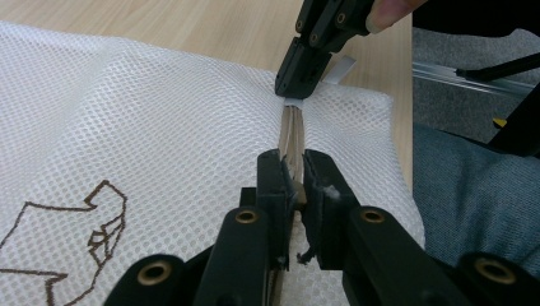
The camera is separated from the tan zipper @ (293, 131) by 18.5 centimetres.
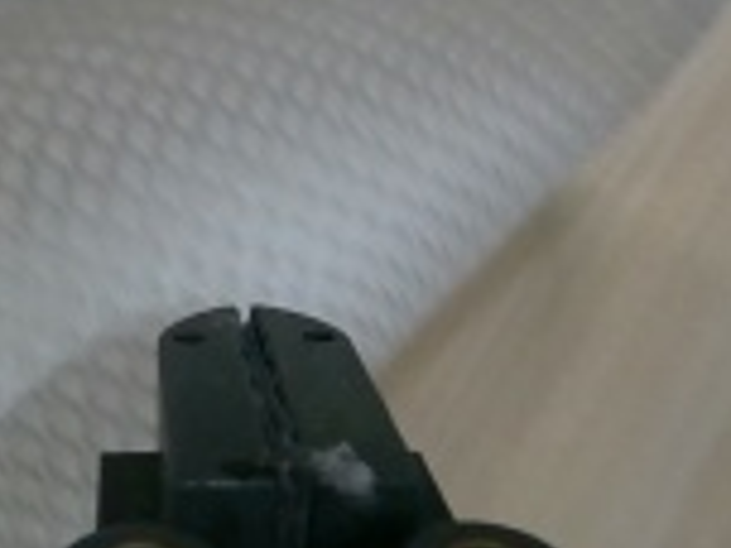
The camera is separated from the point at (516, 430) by 14.9 centimetres.
